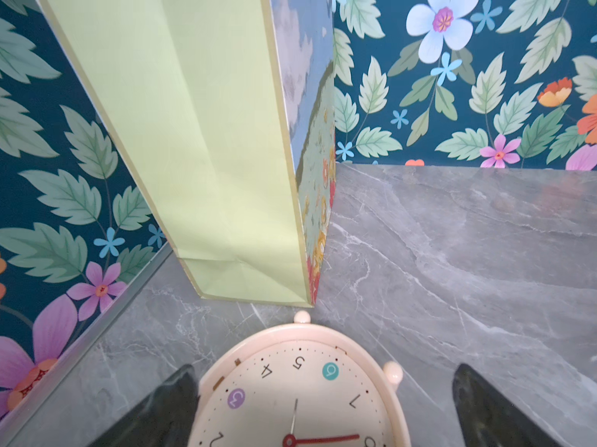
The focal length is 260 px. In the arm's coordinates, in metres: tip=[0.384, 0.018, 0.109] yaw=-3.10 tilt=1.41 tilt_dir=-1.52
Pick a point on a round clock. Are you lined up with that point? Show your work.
Round clock: pixel (297, 395)
Where the gripper would land if lowered vertically: (329, 446)
Gap right in the picture ≈ -0.019 m
Gap up in the picture ≈ 0.024 m
Picture right, in the arm's axes = (cos(yaw), sin(yaw)) = (cos(-3.10), sin(-3.10)) = (-0.999, -0.042)
Picture up, in the arm's axes = (-sin(yaw), cos(yaw)) = (0.042, -0.999)
Move = gap right × picture right + gap up × picture up = -0.019 × (-0.999, -0.042) + 0.024 × (0.042, -0.999) = (0.020, -0.023) m
Goal = tip + move = (0.384, 0.018) + (0.020, -0.023) = (0.404, -0.005) m
Length of the move = √(0.020² + (-0.023)²) = 0.030 m
Lined up (within 0.02 m)? 0.030 ≥ 0.02, so no
